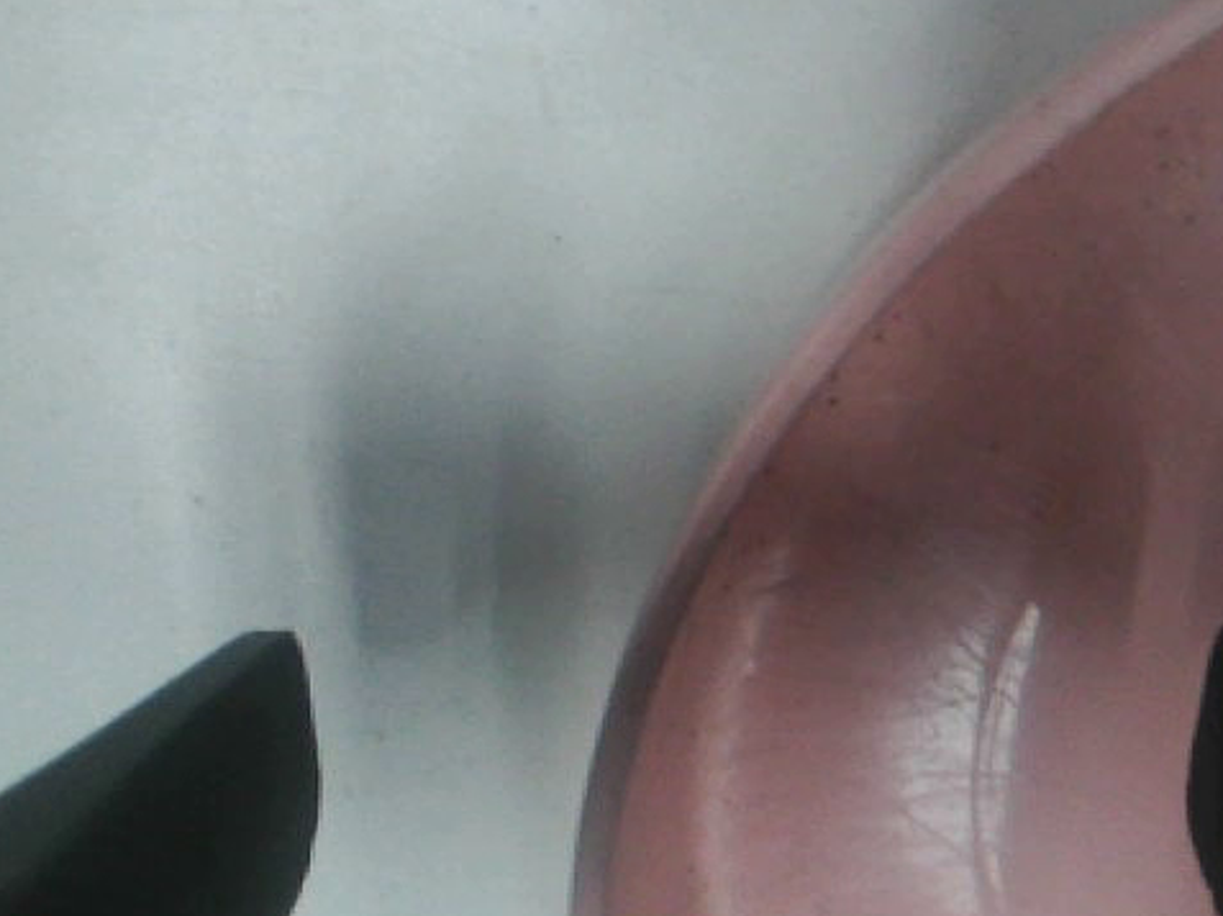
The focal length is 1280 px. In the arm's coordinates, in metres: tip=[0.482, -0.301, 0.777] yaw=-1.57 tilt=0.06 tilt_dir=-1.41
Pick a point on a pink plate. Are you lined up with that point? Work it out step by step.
Pink plate: at (1206, 352)
Where the gripper would land: (739, 632)
Gap right in the image ≈ 0.048 m
Gap up in the image ≈ 0.030 m
Image right, in the arm's axes = (cos(yaw), sin(yaw)) = (cos(-1.57), sin(-1.57)) = (0.001, -1.000)
Image up, in the arm's axes = (-sin(yaw), cos(yaw)) = (1.000, 0.001)
Move = gap right × image right + gap up × image up = 0.048 × (0.001, -1.000) + 0.030 × (1.000, 0.001) = (0.030, -0.048) m
Goal = tip + move = (0.482, -0.301) + (0.030, -0.048) = (0.512, -0.349) m
Distance to move = √(0.030² + (-0.048)²) = 0.057 m
Lined up (within 0.02 m)? 0.057 ≥ 0.02, so no
